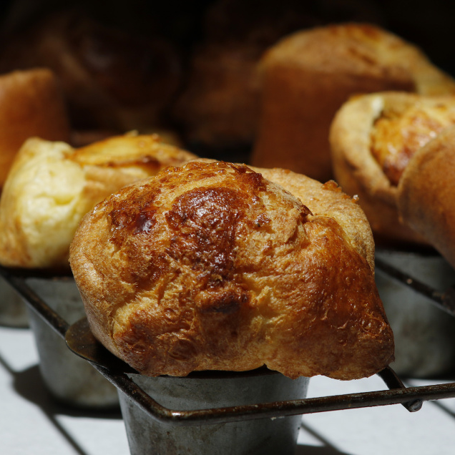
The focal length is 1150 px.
Ranking the metal muffin cup located at (59, 356) and the bread crust located at (233, 275) by distance from the camera, which comes out farther? Answer: The metal muffin cup.
